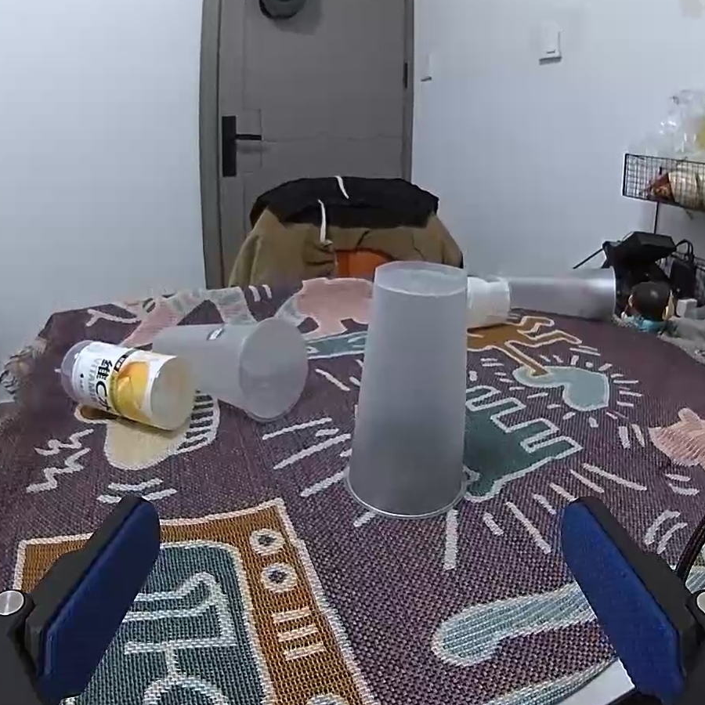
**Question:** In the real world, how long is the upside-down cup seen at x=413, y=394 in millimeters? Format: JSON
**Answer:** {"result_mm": 159}

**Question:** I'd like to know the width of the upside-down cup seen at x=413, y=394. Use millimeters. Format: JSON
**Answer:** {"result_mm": 63}

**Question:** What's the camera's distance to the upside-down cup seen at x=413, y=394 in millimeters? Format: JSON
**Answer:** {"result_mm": 275}

